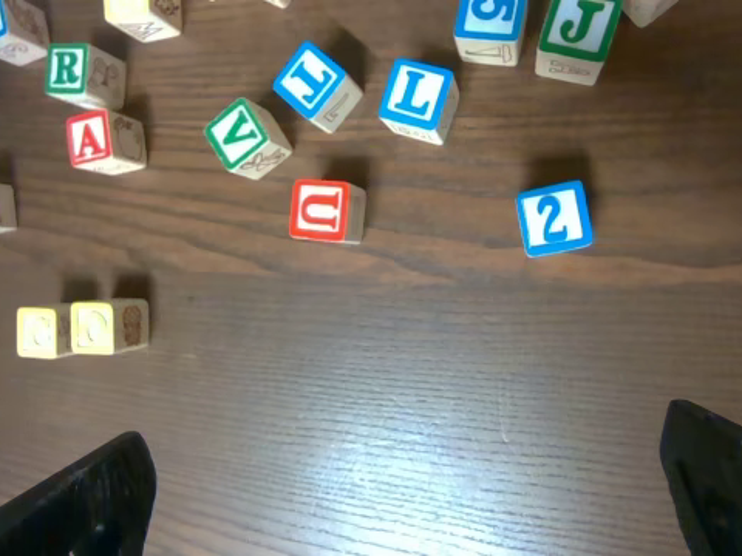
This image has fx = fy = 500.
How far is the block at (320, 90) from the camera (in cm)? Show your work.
Real span ≈ 3.9 cm
Endpoints: (288, 64), (348, 113)
Span in pixels = √((348 − 288)² + (113 − 64)²) = 77 px
Distance from the camera = focal length × real span / span in pixels = 500 × 3.9 / 77 = 25.3 cm
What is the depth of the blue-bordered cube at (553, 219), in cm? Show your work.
Real span ≈ 3.0 cm
Endpoints: (520, 226), (588, 212)
Span in pixels = √((588 − 520)² + (226 − 212)²) = 69 px
Distance from the camera = focal length × real span / span in pixels = 500 × 3.0 / 69 = 21.7 cm
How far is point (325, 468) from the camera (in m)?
0.288
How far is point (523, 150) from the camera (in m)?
0.257
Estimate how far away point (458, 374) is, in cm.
26.8
